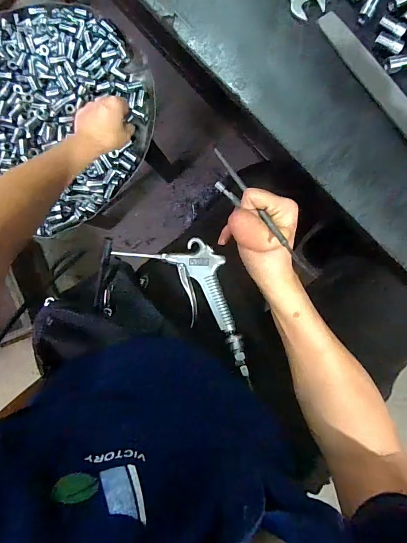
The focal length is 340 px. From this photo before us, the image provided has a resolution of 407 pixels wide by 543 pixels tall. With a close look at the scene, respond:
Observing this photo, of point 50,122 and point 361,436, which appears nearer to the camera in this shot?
point 361,436

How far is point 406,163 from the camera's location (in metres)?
0.32

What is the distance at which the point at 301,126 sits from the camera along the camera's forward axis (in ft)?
1.09

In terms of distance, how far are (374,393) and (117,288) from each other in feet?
1.03

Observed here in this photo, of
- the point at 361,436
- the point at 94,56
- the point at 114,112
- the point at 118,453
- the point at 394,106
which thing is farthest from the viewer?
the point at 94,56

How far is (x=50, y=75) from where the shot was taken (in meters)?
0.53

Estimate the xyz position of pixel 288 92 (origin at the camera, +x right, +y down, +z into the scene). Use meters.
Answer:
(0.087, -0.184, 0.330)

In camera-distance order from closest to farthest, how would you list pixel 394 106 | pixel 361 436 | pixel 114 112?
1. pixel 394 106
2. pixel 361 436
3. pixel 114 112

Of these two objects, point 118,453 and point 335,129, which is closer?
point 118,453

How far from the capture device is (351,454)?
0.35m

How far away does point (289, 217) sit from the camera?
32.1cm

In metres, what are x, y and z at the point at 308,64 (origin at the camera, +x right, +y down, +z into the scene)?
(0.107, -0.210, 0.324)

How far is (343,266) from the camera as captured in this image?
39.6cm

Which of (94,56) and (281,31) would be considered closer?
(281,31)

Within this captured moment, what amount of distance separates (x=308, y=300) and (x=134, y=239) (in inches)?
26.45

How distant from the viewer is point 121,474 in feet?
0.61

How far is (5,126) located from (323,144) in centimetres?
51.9

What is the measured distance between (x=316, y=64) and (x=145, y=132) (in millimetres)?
301

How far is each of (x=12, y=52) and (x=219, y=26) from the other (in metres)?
0.41

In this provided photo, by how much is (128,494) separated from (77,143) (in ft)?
1.22

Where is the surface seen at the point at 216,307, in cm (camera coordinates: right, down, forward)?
(1.6, 4.3, 43.5)

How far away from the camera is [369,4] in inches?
11.95

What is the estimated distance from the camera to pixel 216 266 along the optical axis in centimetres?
44.1
